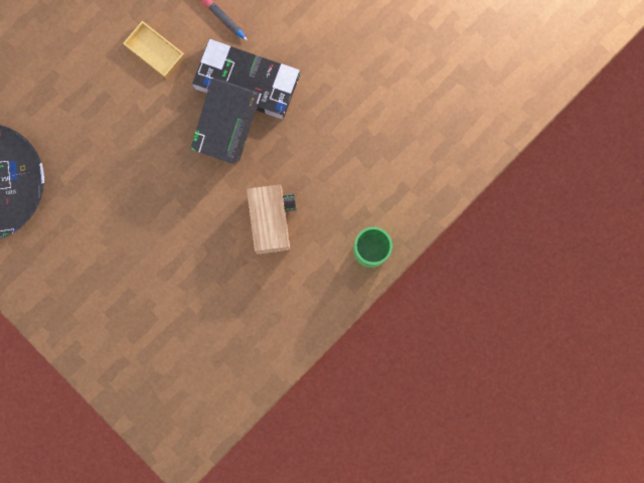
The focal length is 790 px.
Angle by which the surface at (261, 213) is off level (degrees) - 0 deg
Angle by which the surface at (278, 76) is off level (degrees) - 0 deg
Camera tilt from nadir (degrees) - 6 deg
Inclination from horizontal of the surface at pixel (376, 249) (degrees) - 0 deg
